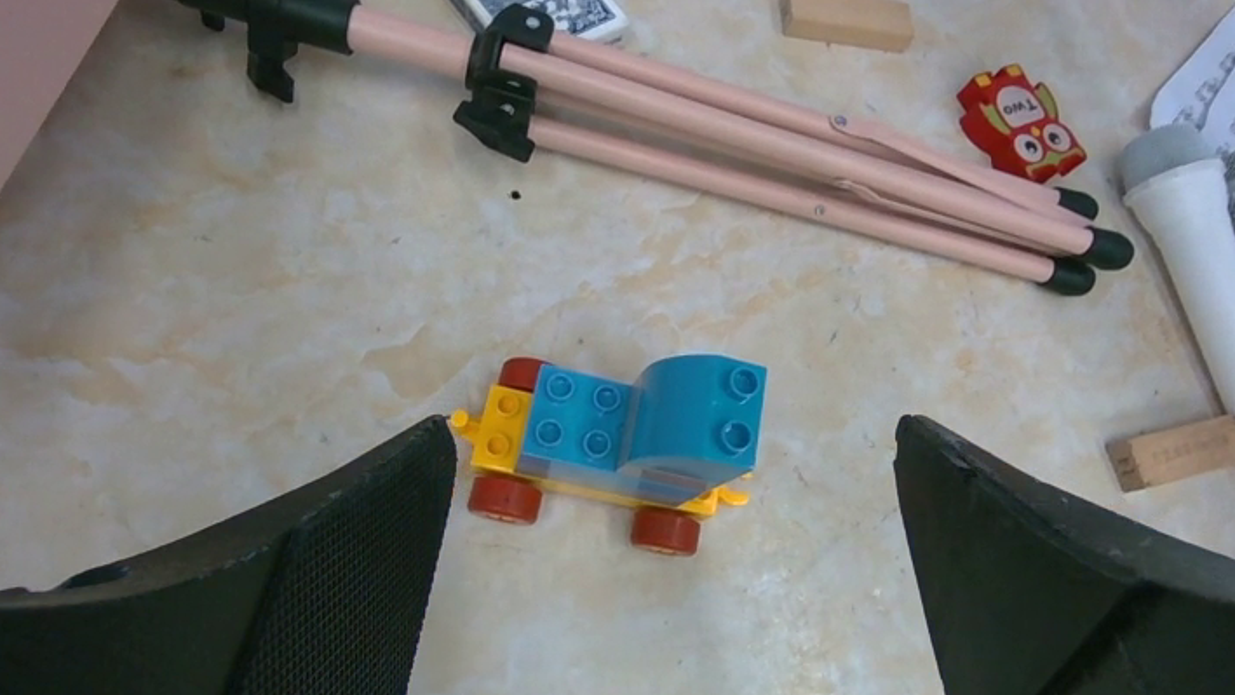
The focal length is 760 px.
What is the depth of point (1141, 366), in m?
0.40
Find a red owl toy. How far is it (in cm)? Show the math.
Location: (1014, 129)
Endpoints: (986, 73), (1046, 181)
Size in the image = √((1046 - 986)² + (181 - 73)²) = 124 px
True size ≈ 7.1 cm
Depth = focal length · true size / size in the image = 760 · 7.1 / 124 = 43.5 cm
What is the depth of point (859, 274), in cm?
37.9
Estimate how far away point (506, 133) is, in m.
0.32
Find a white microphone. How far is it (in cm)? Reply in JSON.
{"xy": [1173, 173], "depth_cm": 40.4}
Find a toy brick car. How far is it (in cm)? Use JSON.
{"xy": [645, 443], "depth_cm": 22.7}
